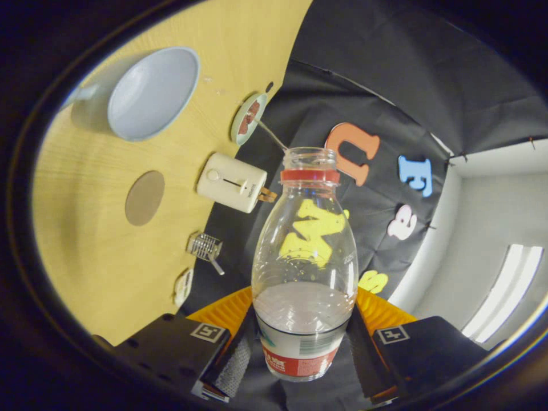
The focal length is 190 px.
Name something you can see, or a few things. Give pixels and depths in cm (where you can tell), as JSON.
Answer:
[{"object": "small white packet", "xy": [182, 287], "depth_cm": 58.9}, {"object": "bright strip light", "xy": [502, 288]}]

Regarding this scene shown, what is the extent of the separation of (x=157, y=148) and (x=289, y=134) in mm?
678

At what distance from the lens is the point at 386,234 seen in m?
0.991

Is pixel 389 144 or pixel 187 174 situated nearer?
pixel 187 174

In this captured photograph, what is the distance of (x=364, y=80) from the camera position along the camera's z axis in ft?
2.283

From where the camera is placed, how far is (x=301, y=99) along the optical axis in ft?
2.502

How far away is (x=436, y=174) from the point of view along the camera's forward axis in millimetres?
1003

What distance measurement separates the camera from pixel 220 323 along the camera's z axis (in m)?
0.078

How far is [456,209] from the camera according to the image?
44.71 inches

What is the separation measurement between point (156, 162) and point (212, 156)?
0.199 metres

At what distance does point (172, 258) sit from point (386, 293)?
56.10 inches

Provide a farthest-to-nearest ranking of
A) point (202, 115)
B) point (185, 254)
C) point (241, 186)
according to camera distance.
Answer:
1. point (185, 254)
2. point (241, 186)
3. point (202, 115)

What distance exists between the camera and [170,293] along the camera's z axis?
50.8cm

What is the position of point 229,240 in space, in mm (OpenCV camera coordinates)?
(-202, 177, 814)

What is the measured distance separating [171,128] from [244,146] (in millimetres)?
571

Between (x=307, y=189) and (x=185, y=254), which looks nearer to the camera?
(x=307, y=189)

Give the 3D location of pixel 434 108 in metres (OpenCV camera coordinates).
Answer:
(0.859, -0.659, 0.609)

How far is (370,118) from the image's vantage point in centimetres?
83.3
